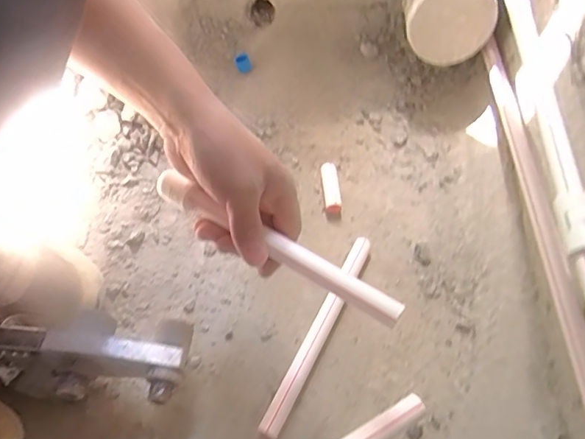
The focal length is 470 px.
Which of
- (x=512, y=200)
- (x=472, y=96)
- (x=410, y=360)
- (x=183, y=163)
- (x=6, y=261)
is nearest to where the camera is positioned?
(x=183, y=163)

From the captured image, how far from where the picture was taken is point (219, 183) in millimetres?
348

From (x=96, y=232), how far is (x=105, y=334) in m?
0.19

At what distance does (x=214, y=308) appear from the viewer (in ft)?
1.72

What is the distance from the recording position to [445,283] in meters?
0.55

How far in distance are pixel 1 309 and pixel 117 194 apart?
0.20 meters

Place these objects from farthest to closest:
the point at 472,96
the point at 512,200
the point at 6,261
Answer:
the point at 472,96, the point at 512,200, the point at 6,261

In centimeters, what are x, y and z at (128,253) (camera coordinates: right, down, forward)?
(-19.7, 4.1, 55.3)

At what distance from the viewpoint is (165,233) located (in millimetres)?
581

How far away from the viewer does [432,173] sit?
64.7 centimetres

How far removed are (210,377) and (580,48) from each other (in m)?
0.51

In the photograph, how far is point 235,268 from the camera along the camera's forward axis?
0.55 meters

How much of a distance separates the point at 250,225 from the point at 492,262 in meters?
0.33

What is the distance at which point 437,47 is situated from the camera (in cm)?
65.5

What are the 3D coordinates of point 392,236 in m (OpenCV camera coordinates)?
(0.125, 0.022, 0.594)

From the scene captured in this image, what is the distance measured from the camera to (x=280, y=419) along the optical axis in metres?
0.44

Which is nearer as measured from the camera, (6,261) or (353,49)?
(6,261)

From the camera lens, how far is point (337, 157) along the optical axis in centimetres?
66.4

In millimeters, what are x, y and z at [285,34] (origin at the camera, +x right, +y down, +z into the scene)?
(-13, -299, 767)

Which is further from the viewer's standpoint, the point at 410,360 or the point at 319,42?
the point at 319,42

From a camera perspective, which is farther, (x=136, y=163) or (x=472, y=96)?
(x=472, y=96)

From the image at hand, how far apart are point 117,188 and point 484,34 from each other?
0.51 metres

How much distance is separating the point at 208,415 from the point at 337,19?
23.95 inches
